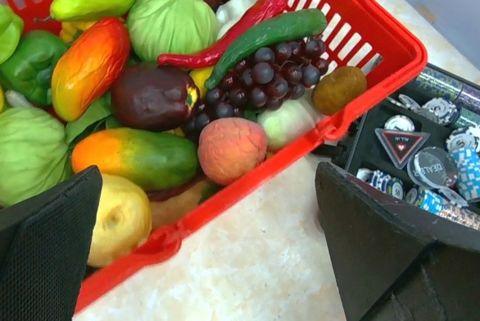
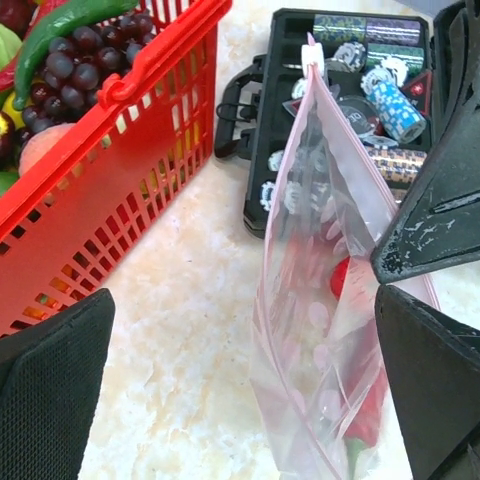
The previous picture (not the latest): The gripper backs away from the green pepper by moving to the right.
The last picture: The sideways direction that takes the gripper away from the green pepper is right.
